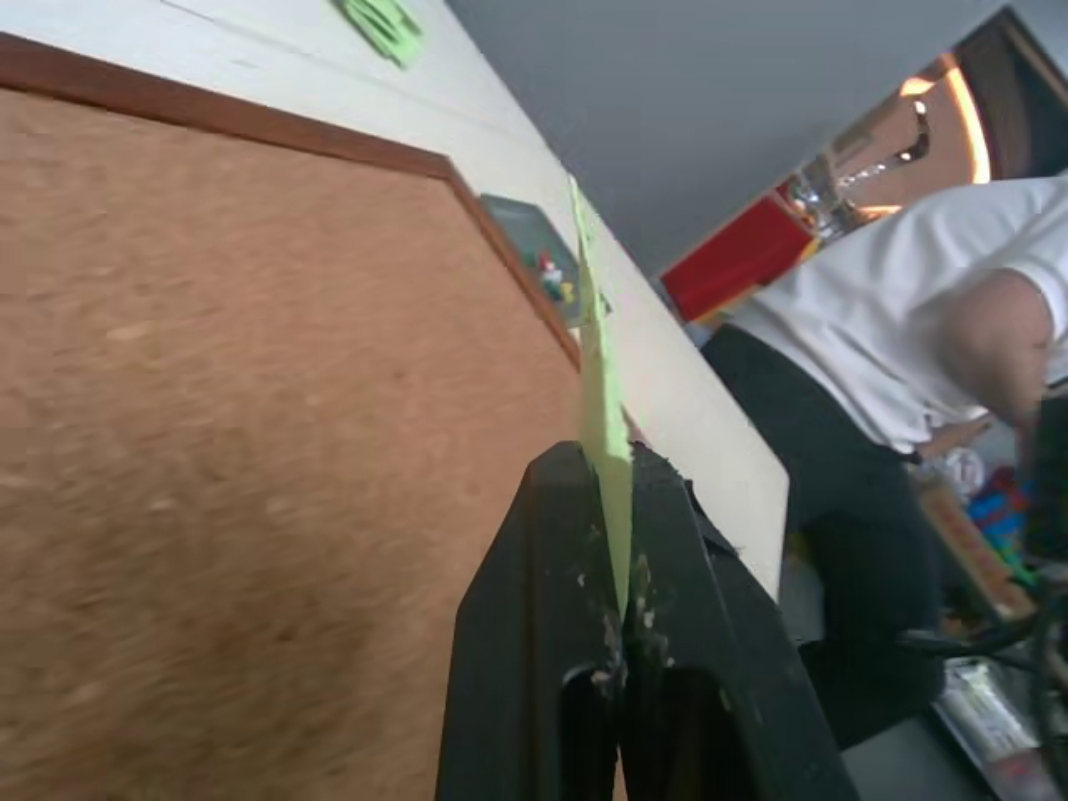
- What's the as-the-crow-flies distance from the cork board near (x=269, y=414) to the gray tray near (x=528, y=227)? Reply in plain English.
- Straight line: 0.293 metres.
